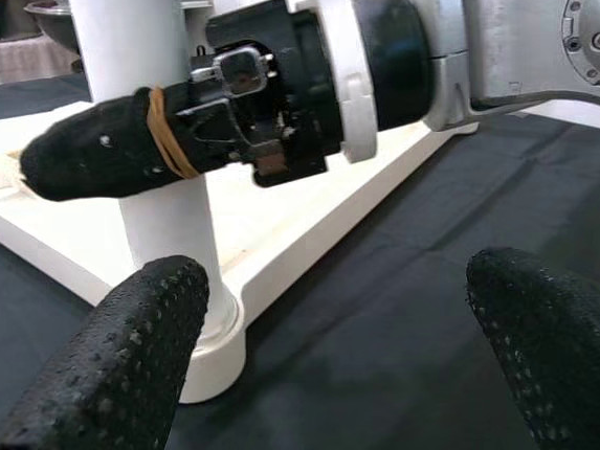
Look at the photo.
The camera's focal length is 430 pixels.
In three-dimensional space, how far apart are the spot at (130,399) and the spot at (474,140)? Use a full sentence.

Measured point to point, the spot at (130,399) and the spot at (474,140) are 522 mm apart.

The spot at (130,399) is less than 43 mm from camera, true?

no

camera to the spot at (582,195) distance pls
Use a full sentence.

Seen from the camera, the spot at (582,195) lies at a depth of 394 mm.

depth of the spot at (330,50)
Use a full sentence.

In camera coordinates, the spot at (330,50) has a depth of 130 mm.

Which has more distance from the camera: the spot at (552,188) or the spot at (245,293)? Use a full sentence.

Of the two, the spot at (245,293) and the spot at (552,188), the farther is the spot at (552,188).

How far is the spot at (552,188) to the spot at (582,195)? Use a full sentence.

Between the spot at (552,188) and the spot at (582,195), the distance is 26 mm.

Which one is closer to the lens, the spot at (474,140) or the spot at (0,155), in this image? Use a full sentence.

Measured from the camera, the closer of the spot at (474,140) and the spot at (0,155) is the spot at (0,155).

